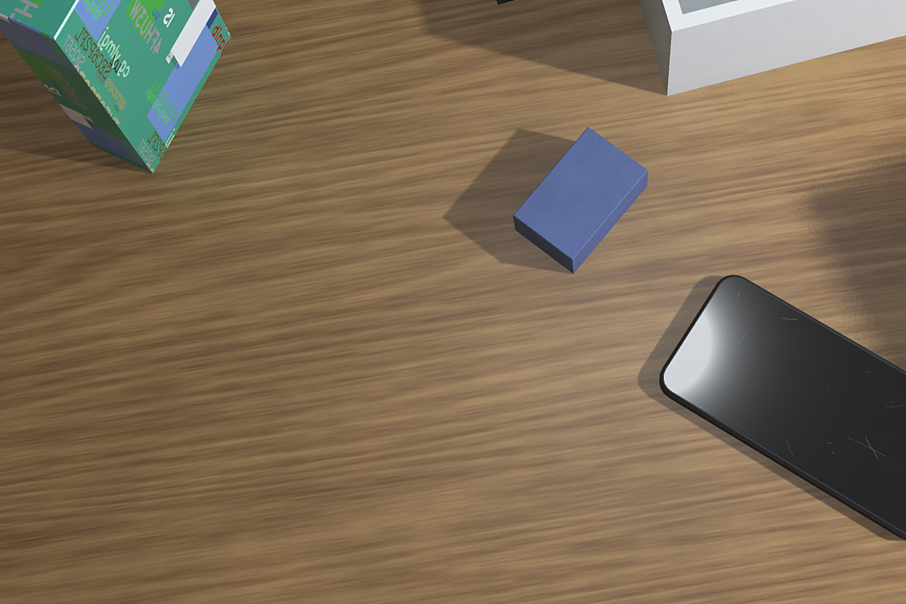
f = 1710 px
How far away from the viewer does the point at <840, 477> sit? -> About 31.1 inches.
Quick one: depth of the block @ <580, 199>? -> Somewhere near 32.5 inches.
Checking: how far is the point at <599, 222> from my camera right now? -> About 32.3 inches.
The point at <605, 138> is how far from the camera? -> Its depth is about 33.7 inches.
